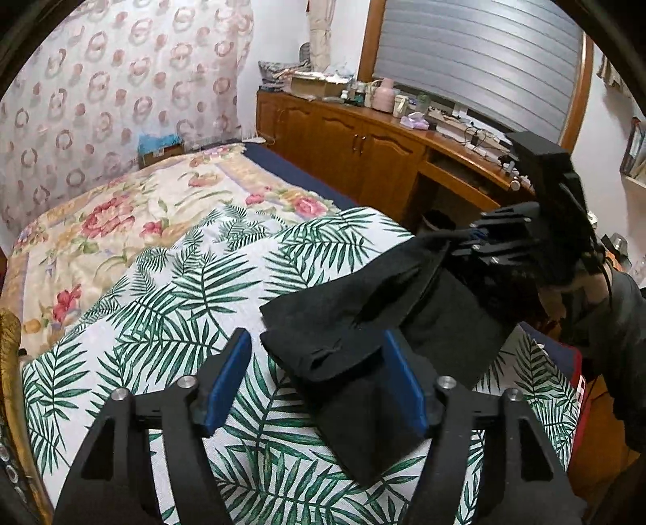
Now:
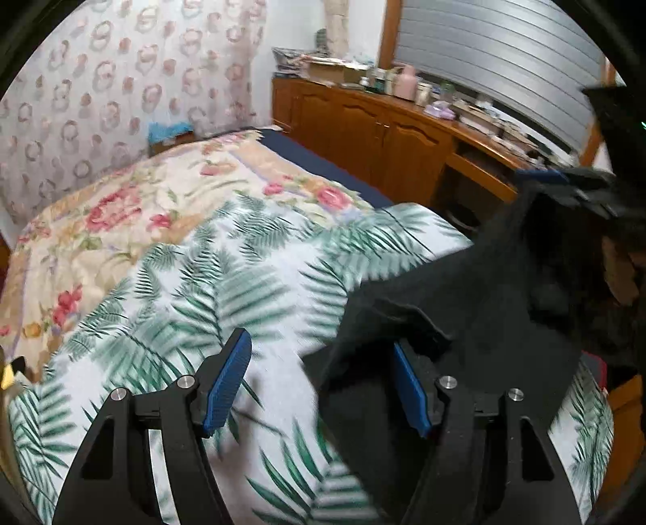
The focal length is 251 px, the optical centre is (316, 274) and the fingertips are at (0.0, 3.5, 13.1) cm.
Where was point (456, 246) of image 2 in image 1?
[398, 240]
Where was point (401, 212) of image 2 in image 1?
[351, 213]
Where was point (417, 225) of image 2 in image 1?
[362, 223]
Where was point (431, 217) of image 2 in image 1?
[378, 217]
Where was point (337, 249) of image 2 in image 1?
[294, 242]
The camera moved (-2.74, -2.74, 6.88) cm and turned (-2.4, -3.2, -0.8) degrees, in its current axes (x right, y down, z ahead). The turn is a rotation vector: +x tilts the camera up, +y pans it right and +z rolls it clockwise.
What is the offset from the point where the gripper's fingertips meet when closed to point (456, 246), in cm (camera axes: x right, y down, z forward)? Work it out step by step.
Same point in image 1: (398, 240)
Lens distortion: too large to triangulate
Depth ≈ 24.0 cm
Right of the camera ≈ 15.1 cm
Down from the camera ≈ -3.0 cm
From the fingertips = (right, down, depth) - fingertips = (15.1, -3.0, 24.0) - (0.0, 3.5, 13.1) = (15.1, -6.5, 10.9) cm
Between the fingers? no
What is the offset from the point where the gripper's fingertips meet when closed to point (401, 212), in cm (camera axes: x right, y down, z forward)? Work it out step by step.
Same point in image 1: (351, 213)
Lens distortion: too large to triangulate
Depth ≈ 26.4 cm
Right of the camera ≈ 9.5 cm
Down from the camera ≈ -7.0 cm
From the fingertips = (right, down, depth) - fingertips = (9.5, -7.0, 26.4) - (0.0, 3.5, 13.1) = (9.5, -10.5, 13.3) cm
Between the fingers? no
